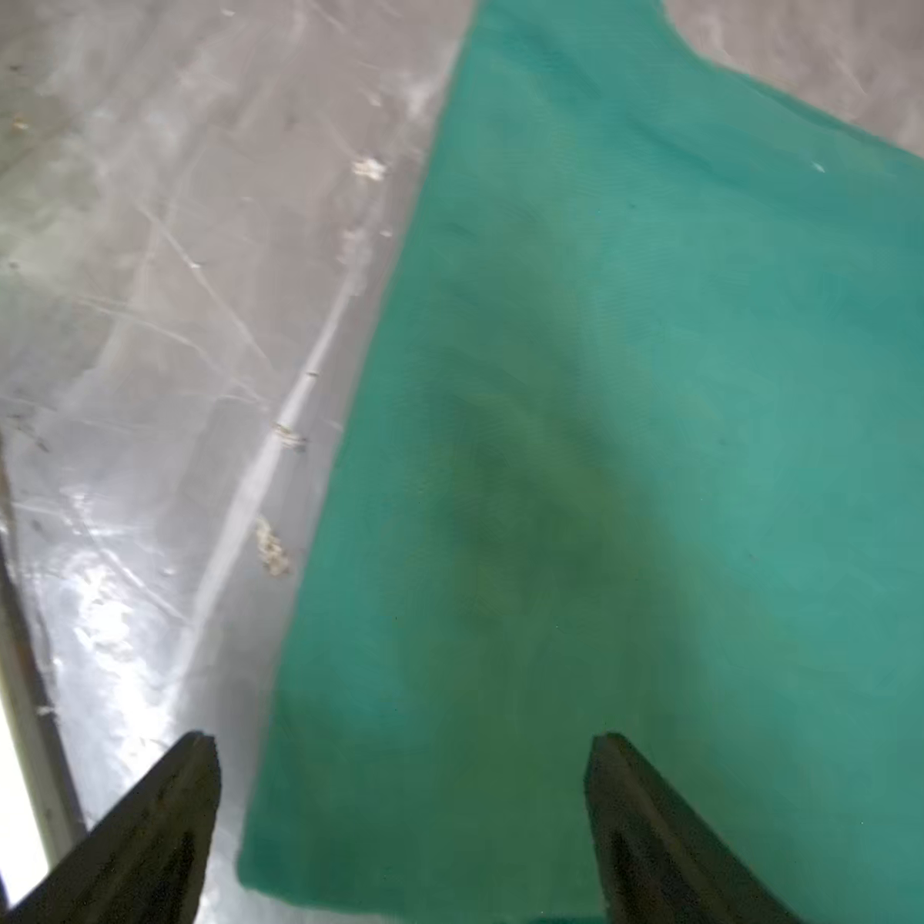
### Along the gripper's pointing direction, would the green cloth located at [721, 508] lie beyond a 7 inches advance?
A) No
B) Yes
A)

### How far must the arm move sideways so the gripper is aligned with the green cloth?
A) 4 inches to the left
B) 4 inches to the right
B)

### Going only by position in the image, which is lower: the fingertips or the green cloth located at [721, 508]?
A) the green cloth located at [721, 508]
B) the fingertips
B)

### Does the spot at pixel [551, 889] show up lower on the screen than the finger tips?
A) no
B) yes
B)

